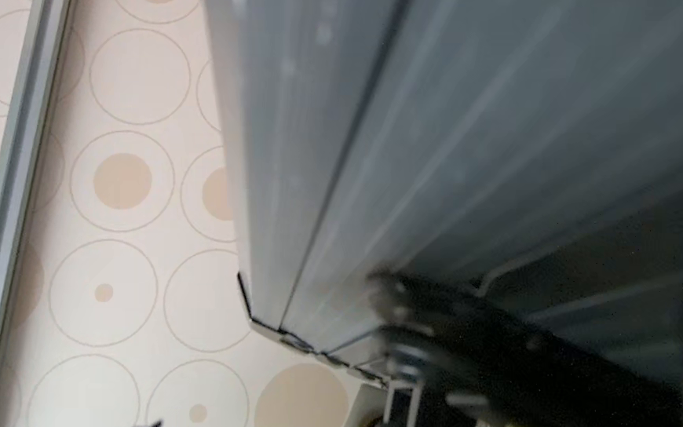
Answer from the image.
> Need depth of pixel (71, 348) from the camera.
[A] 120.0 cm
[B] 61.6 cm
[B]
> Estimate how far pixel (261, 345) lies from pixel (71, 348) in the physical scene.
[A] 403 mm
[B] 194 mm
[B]
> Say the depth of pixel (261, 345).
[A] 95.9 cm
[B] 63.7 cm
[B]
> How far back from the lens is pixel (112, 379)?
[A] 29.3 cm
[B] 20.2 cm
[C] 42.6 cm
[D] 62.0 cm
[D]
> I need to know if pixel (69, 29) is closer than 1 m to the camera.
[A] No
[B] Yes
[B]
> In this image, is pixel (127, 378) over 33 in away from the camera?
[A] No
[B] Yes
[A]
